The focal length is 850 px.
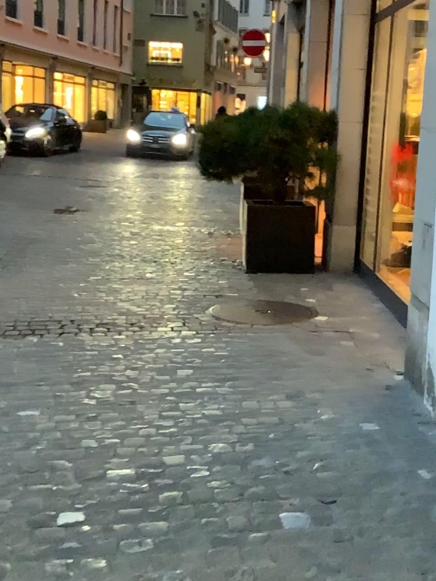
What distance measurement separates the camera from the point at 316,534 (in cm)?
268

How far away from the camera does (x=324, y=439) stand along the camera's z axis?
3494 mm

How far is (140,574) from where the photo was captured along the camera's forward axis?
8.02 feet

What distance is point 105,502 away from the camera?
2890mm

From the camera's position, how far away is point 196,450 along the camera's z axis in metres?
3.35

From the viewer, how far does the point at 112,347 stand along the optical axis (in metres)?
4.79

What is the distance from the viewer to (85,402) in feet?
12.7

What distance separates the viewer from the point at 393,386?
4178mm
